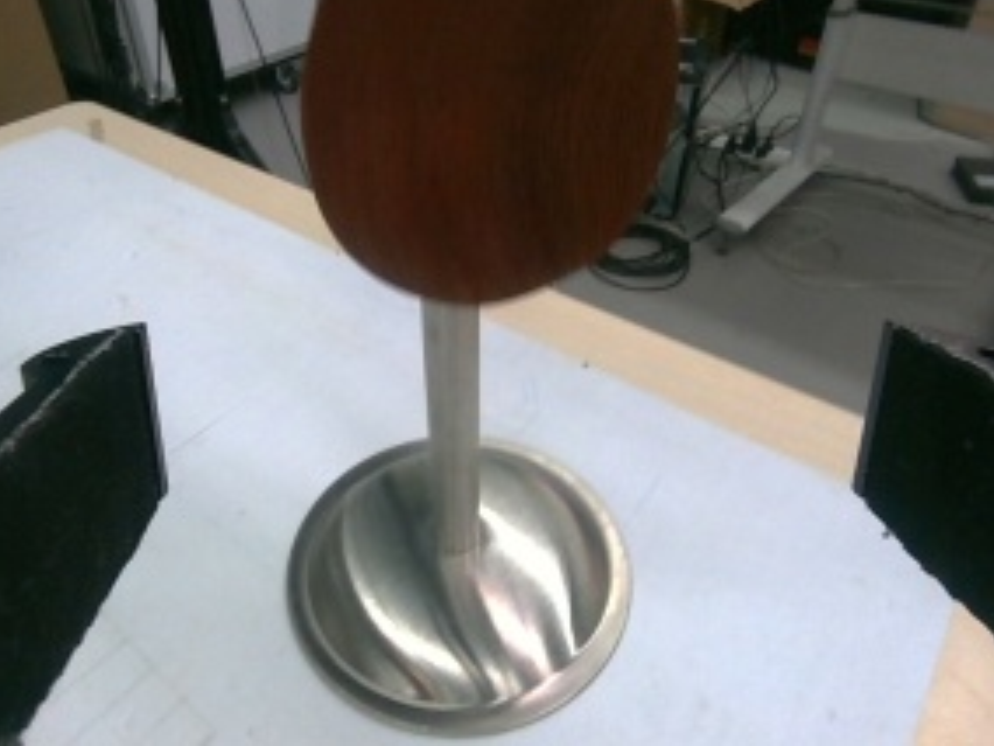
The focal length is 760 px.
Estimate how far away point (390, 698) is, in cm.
27.6
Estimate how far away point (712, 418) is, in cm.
40.9
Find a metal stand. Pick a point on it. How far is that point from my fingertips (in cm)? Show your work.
Where the fingertips would meet: pixel (486, 369), depth ≈ 11.2 cm
Metal stand: pixel (460, 579), depth ≈ 30.5 cm
Ahead = object depth - fingertip depth = 30.5 - 11.2 = 19.3 cm
Right of the fingertips ≈ 0.5 cm
Down from the fingertips ≈ 9.6 cm
Total distance = sqrt(ahead^2 + right^2 + down^2) = sqrt(19.3^2 + 0.5^2 + 9.6^2) = 21.6 cm
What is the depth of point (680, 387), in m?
0.43
